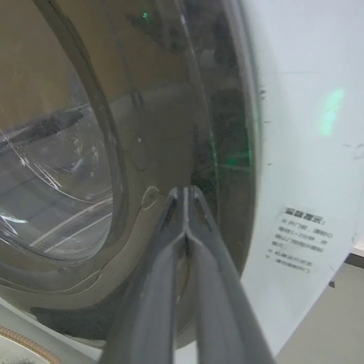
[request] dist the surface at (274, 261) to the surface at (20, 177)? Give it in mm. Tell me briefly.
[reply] Close to 332 mm.
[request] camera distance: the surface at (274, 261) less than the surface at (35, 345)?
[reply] yes
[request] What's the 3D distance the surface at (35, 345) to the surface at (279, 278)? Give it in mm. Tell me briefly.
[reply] Close to 395 mm.
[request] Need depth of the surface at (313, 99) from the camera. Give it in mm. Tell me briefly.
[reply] 113 mm, roughly.
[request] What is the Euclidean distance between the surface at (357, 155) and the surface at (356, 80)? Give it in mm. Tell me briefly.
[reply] ~35 mm
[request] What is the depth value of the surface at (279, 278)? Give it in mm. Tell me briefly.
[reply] 177 mm or so.
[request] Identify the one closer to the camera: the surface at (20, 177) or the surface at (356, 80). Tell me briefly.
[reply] Looks like the surface at (356, 80).
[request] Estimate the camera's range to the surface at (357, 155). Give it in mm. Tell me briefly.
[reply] Estimated at 118 mm.
